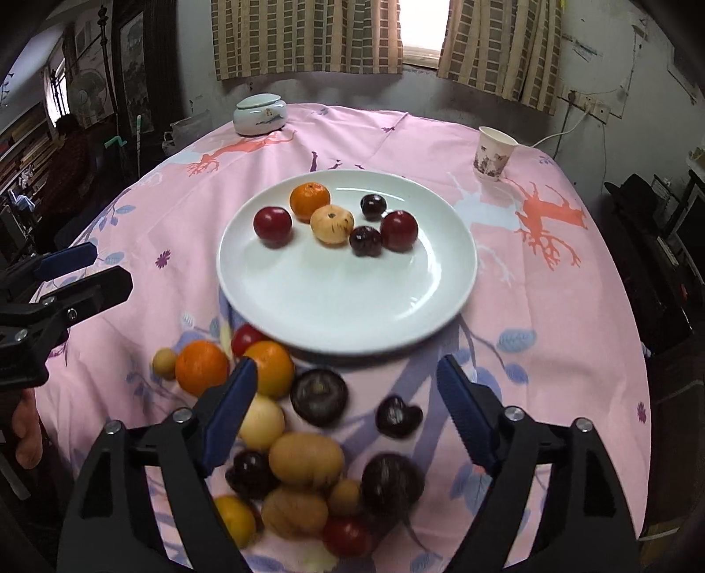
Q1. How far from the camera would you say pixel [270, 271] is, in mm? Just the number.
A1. 260

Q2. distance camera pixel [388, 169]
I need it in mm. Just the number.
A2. 410

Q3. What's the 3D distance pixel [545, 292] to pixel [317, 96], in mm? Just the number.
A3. 1244

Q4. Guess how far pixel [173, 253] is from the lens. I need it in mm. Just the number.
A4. 286

